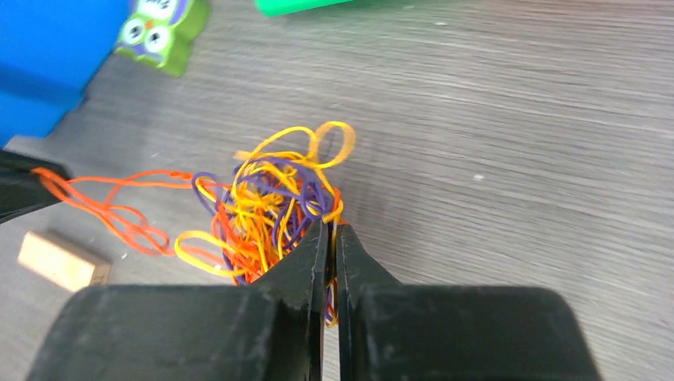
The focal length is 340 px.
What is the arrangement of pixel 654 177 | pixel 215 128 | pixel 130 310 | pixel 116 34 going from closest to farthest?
pixel 130 310
pixel 654 177
pixel 215 128
pixel 116 34

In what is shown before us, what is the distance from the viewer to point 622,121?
16.7 cm

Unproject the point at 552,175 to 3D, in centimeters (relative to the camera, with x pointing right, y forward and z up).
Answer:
(11.0, 17.5, 0.9)

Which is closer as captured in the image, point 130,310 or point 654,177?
point 130,310

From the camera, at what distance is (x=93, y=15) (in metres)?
0.238

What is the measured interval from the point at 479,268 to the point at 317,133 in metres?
0.121

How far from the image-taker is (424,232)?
0.629 ft

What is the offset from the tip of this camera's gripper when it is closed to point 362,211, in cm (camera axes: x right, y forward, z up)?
(1.7, 5.3, 0.5)

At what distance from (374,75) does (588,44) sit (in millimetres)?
111

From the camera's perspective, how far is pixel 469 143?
0.615 feet

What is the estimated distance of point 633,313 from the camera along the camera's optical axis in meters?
0.161

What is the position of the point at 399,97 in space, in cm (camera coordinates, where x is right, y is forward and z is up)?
(3.5, 20.0, 5.5)

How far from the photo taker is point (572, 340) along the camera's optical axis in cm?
3.1

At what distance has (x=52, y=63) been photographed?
0.241m

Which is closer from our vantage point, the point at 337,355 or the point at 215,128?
the point at 337,355

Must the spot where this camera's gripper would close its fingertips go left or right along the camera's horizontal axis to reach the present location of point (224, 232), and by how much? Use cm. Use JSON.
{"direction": "left", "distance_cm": 5.5}

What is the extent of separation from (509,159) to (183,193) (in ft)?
0.683

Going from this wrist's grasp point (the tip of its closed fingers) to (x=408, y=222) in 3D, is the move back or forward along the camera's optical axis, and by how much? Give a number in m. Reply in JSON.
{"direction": "forward", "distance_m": 0.045}

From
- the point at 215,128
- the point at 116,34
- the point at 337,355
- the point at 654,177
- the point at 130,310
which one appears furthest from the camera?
the point at 116,34

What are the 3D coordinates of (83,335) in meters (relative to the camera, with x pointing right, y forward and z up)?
(-0.023, 0.031, -0.013)

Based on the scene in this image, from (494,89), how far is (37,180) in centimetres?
25.6

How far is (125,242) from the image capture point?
0.253 metres

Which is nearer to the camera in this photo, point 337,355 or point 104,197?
point 337,355

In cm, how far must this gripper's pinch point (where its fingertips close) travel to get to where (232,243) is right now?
5.7

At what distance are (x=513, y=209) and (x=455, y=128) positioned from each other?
5.3cm

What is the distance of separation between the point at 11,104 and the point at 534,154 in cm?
34.2

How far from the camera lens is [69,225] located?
270mm
